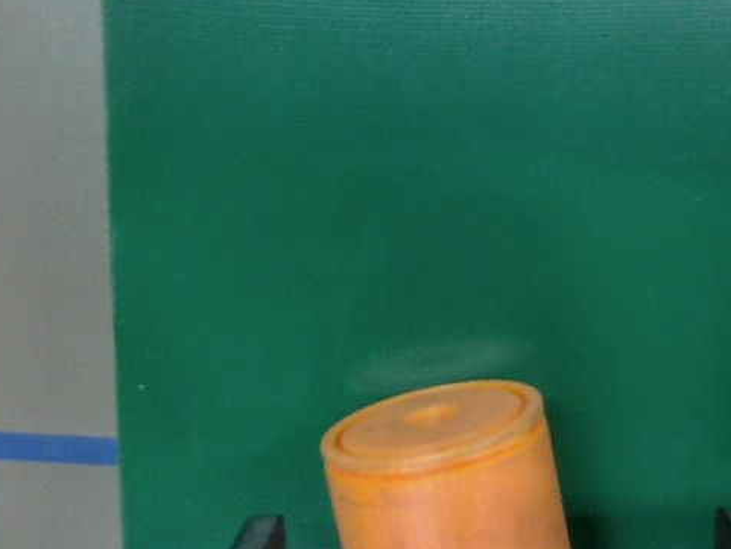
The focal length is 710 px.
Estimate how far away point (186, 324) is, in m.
0.17
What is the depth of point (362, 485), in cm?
13.3
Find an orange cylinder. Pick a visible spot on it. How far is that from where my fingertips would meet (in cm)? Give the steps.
Where the fingertips would meet: pixel (495, 528), depth ≈ 16.0 cm
Orange cylinder: pixel (443, 479), depth ≈ 13.0 cm
Forward = object depth − fingertip depth = 13.0 − 16.0 = -3.0 cm
Right of the fingertips ≈ -1.2 cm
Down from the fingertips ≈ -2.0 cm
Straight-line distance = √(forward² + right² + down²) = √((-3.0)² + (-1.2)² + (-2.0)²) = 3.8 cm
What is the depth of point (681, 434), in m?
0.16
